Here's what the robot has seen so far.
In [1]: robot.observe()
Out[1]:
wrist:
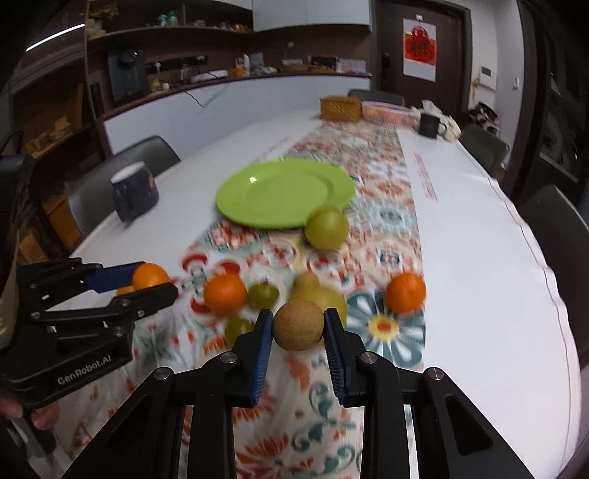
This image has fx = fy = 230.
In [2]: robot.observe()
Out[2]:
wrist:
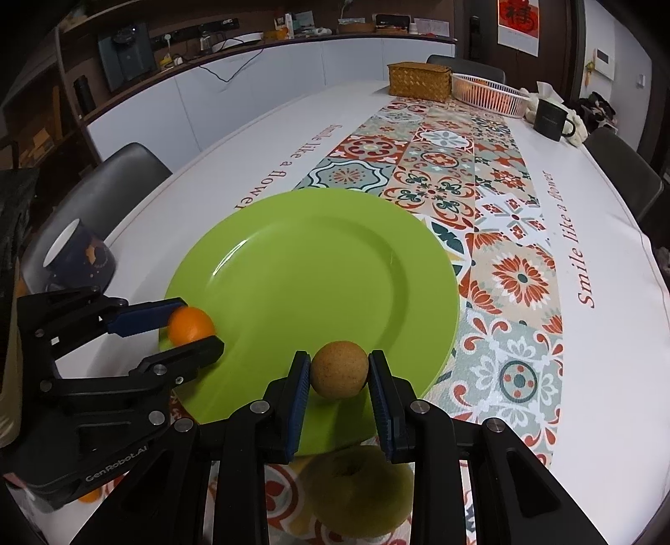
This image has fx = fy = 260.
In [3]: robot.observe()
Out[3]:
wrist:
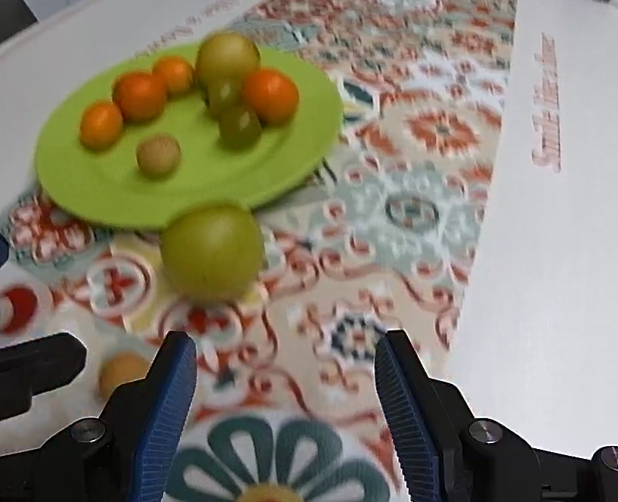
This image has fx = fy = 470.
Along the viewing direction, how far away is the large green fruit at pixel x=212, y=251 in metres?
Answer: 0.200m.
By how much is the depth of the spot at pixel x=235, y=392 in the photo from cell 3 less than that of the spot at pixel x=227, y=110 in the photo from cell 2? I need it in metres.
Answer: 0.673m.
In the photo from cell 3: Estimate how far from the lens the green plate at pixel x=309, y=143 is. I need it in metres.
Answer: 0.284m.
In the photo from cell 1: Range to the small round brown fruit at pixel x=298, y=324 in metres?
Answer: 0.100m.
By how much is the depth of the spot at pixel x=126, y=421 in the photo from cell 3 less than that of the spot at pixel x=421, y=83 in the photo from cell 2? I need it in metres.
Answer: 0.405m.
